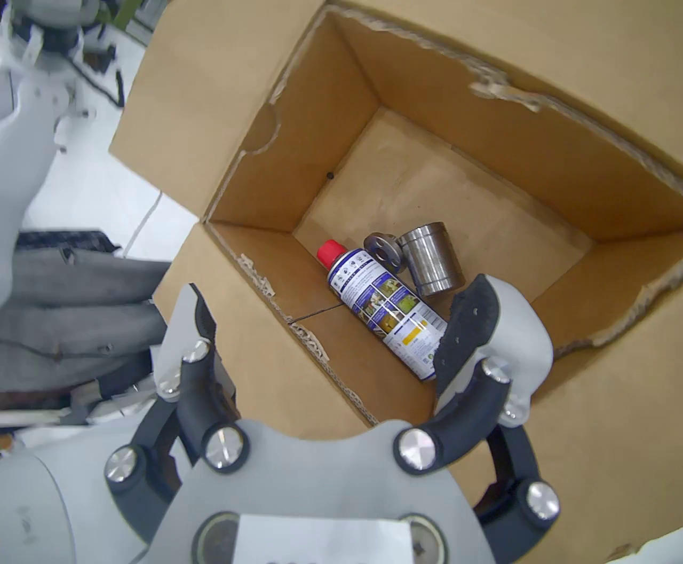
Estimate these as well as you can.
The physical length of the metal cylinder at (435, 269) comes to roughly 71 mm.
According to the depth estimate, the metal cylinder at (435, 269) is 263 mm from the camera.
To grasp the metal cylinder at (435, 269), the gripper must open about 50 mm.
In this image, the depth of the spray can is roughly 268 mm.
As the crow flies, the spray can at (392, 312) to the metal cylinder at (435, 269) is 63 mm.
